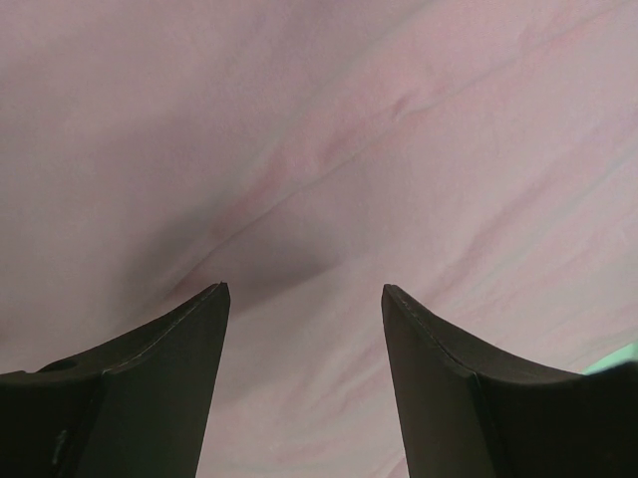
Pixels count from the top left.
For the surface at <423, 437> and the surface at <293, 335>, whose distance to the camera is larger? surface at <293, 335>
Estimate the distance between the camera and the surface at <61, 313>. Report lengths in centimeters. Digits only. 14.4
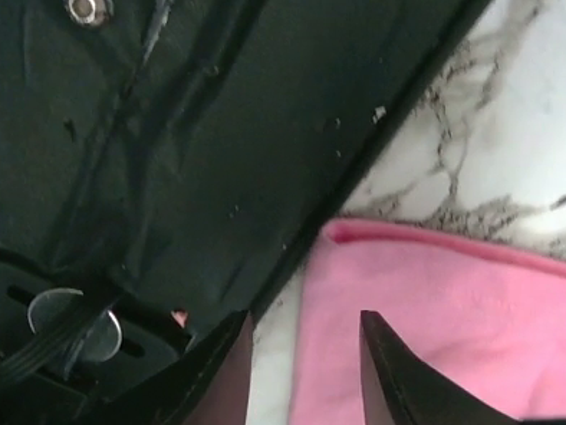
For the surface at <114, 384> and the surface at <65, 40>, whose distance to the camera is larger? surface at <114, 384>
Estimate the distance between the camera and the surface at <198, 270>. Report lengths in centimeters. Digits only. 17.7
